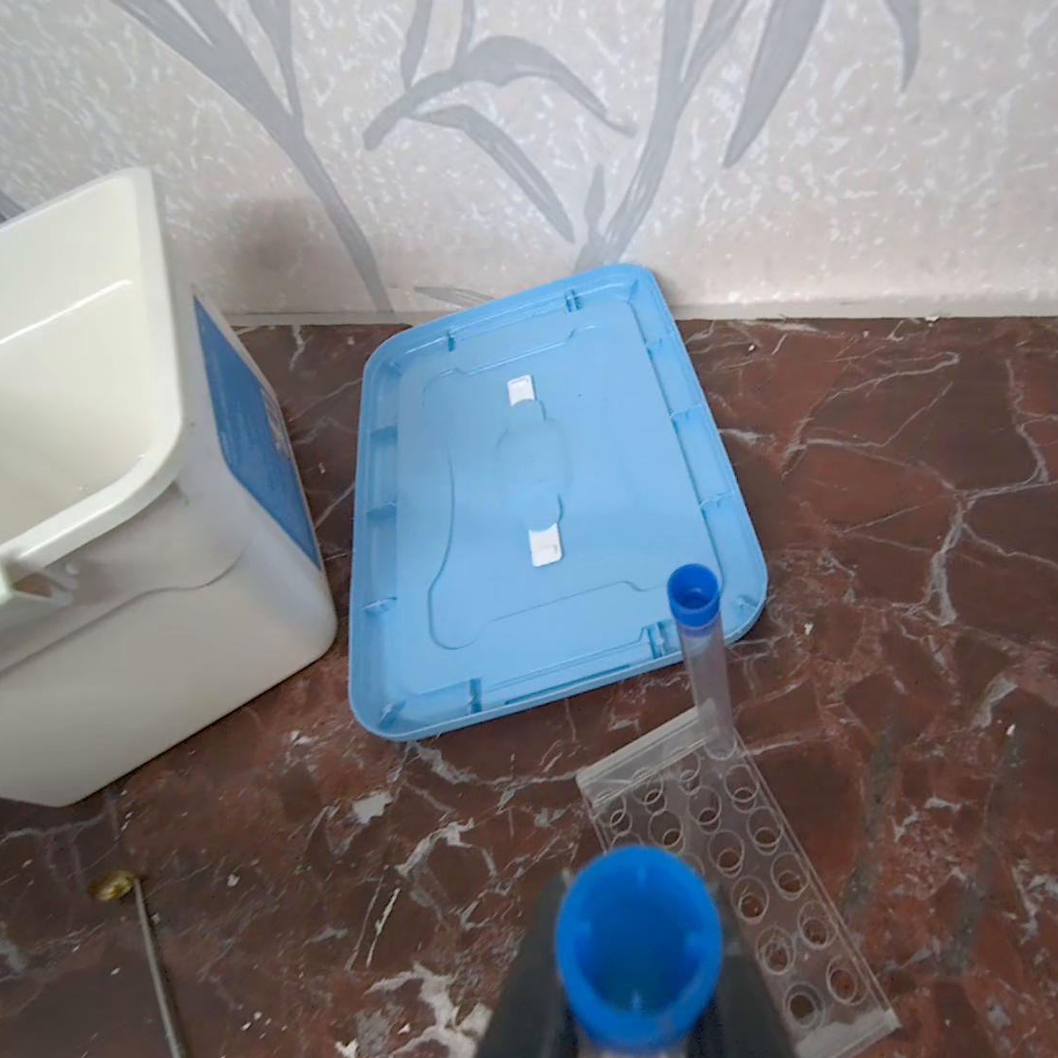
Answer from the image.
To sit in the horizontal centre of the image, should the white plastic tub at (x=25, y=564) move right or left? right
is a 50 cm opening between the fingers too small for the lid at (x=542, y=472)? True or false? False
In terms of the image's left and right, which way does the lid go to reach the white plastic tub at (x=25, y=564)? left
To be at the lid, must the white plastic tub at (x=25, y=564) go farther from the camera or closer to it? farther
